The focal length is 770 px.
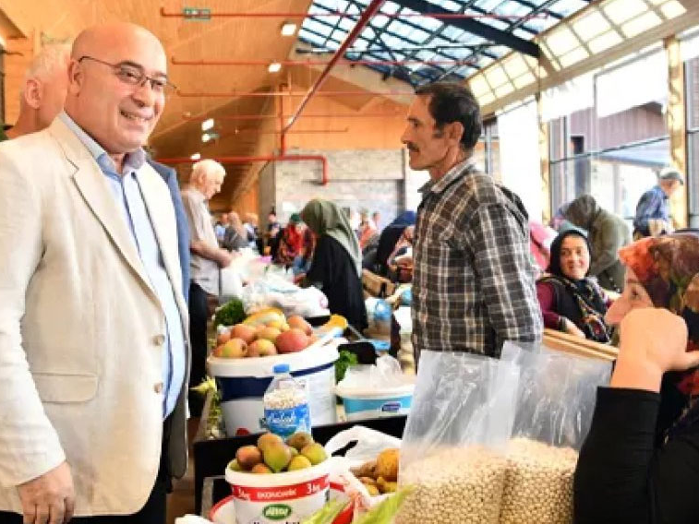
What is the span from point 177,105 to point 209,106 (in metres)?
2.80

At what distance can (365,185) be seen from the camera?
20.2m

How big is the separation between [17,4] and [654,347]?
5.77m

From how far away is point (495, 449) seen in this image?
4.45 feet

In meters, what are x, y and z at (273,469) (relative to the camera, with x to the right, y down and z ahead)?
(-0.15, 0.42, 1.55)

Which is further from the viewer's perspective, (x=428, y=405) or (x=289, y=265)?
(x=289, y=265)

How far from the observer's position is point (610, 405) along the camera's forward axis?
4.48 ft

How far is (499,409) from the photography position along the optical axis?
1.38 m

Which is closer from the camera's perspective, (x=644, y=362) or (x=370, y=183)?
(x=644, y=362)

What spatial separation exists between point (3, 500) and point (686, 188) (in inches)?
362

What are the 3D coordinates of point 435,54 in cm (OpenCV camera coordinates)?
(185, -448, 1658)

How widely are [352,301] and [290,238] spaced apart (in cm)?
557

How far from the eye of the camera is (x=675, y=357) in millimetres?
1409

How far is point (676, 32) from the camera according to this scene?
30.5 feet

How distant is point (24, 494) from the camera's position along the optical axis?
53.6 inches

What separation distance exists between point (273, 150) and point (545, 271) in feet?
56.8

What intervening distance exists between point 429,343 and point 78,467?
1368 millimetres

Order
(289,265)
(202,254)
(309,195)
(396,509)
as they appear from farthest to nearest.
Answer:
(309,195), (289,265), (202,254), (396,509)

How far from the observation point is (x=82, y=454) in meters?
1.48

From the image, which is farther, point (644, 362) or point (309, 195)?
point (309, 195)

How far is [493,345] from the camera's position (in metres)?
2.50

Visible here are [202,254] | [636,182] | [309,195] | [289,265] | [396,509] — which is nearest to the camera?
[396,509]

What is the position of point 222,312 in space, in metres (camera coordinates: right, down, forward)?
(-0.66, 0.26, 3.97)
